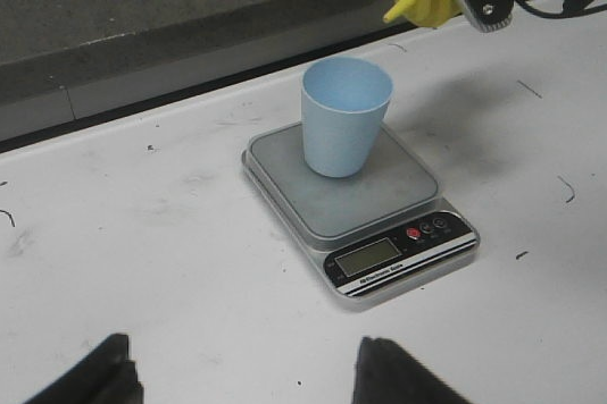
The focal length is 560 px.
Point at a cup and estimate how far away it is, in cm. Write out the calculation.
Location: (347, 90)
Edge pixels: (318, 172), (356, 58)
Apparent size = sqrt((356 - 318)^2 + (172 - 58)^2) = 120 px
Actual size: about 10.0 cm
Depth = focal length * actual size / apparent size = 560 * 10.0 / 120 = 46.7 cm
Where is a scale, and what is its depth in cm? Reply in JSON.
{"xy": [377, 229], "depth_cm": 47.9}
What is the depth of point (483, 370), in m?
0.424
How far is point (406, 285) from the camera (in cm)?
46.4
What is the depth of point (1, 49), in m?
0.521
